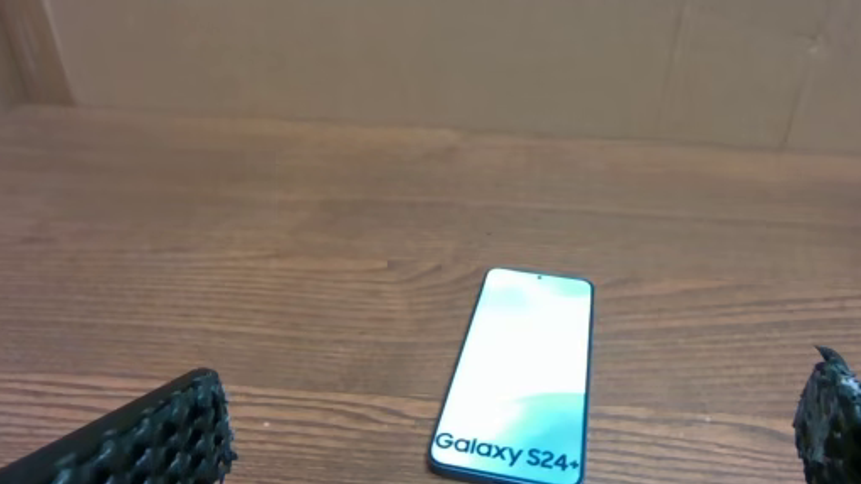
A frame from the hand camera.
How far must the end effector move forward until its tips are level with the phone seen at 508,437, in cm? 12.2 centimeters in the pointing direction.
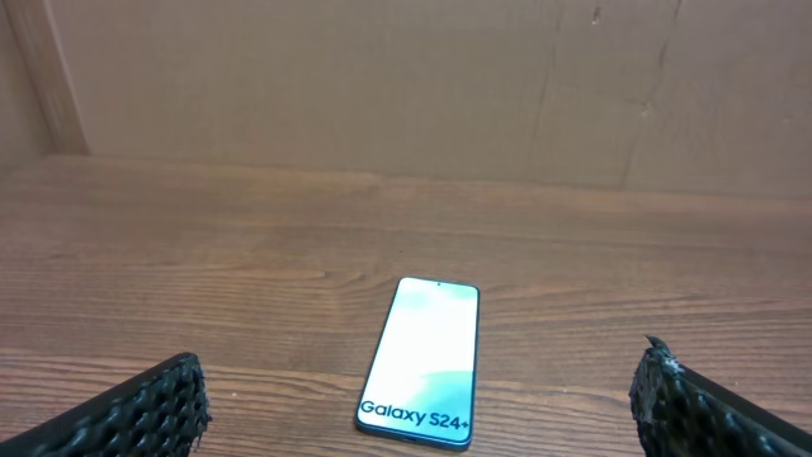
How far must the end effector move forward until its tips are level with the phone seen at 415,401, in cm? 12.4 centimeters in the pointing direction.
